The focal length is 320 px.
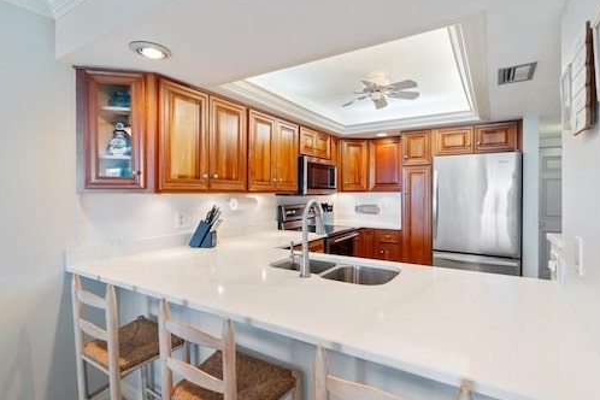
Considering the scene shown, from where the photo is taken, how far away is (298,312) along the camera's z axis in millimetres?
1161

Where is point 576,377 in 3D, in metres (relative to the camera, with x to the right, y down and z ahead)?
(0.66, 0.43, 0.75)

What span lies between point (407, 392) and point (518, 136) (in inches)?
116

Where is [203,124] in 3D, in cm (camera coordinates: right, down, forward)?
(-71, -55, 233)

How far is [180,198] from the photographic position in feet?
8.45

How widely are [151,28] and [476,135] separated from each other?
3.14 metres

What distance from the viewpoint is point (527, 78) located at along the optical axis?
6.51ft

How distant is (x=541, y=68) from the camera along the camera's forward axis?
5.92 feet

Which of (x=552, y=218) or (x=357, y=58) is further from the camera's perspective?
(x=552, y=218)

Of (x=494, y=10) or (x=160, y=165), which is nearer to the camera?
(x=494, y=10)

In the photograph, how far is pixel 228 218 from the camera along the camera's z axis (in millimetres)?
3051

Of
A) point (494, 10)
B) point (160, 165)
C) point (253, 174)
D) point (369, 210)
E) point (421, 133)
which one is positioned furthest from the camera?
point (369, 210)

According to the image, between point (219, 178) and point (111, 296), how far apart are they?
4.08 feet

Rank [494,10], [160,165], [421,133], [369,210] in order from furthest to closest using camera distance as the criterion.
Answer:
1. [369,210]
2. [421,133]
3. [160,165]
4. [494,10]

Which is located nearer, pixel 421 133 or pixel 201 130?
pixel 201 130

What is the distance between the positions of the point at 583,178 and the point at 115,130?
233cm

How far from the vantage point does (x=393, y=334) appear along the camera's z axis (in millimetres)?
984

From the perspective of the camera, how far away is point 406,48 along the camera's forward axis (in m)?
2.19

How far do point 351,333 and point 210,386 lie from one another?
0.50 m

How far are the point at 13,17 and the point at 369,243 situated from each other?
12.4 ft

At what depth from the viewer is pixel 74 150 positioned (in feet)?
6.25

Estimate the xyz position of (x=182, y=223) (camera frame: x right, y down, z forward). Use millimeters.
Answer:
(-951, 189, 2590)

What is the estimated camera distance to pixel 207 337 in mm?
1050
